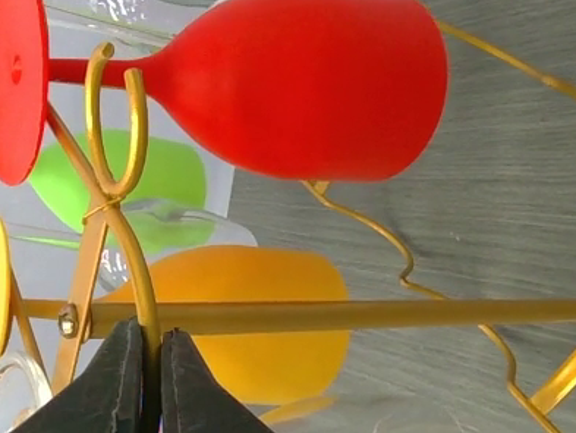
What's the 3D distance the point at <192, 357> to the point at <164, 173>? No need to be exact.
Roughly 13 inches
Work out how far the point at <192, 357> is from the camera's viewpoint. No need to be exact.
Roughly 5 inches
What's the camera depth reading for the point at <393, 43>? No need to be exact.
Roughly 9 inches
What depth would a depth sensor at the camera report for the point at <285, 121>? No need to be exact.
Roughly 9 inches
